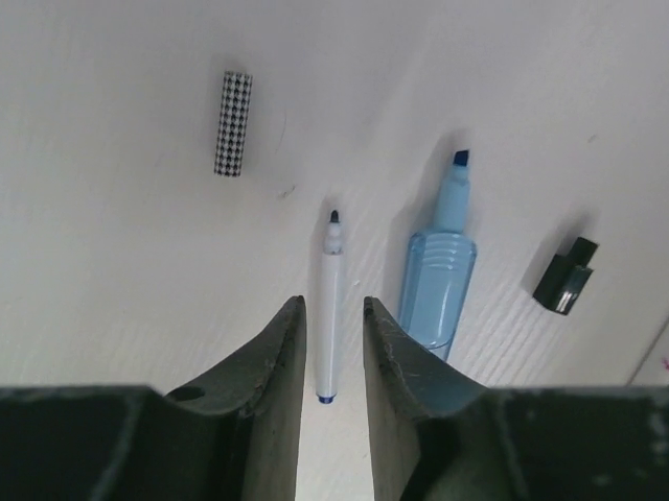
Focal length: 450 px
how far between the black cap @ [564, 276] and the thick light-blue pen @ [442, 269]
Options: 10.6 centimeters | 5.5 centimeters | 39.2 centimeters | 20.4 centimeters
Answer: 5.5 centimeters
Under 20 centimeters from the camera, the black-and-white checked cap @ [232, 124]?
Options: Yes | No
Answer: Yes
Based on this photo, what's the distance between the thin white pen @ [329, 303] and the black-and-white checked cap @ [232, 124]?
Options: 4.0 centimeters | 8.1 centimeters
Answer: 8.1 centimeters
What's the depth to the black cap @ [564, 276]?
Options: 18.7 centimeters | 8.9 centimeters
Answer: 18.7 centimeters
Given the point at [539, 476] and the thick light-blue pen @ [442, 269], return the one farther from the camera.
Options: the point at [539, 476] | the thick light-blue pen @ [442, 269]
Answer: the thick light-blue pen @ [442, 269]
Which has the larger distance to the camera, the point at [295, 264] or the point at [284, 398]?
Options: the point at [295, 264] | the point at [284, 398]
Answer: the point at [295, 264]
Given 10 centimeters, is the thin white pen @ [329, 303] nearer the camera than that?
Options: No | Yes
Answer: No
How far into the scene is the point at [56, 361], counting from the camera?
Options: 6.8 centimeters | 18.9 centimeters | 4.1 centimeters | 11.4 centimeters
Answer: 18.9 centimeters
